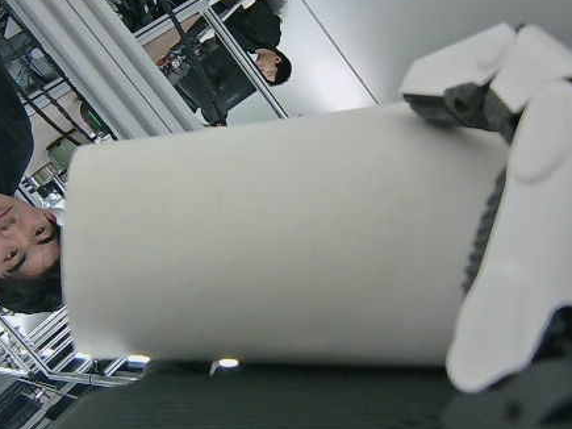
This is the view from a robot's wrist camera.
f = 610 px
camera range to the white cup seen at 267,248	113mm.
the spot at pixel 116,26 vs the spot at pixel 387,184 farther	The spot at pixel 116,26.
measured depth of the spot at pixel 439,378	117mm.
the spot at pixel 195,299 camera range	115mm.
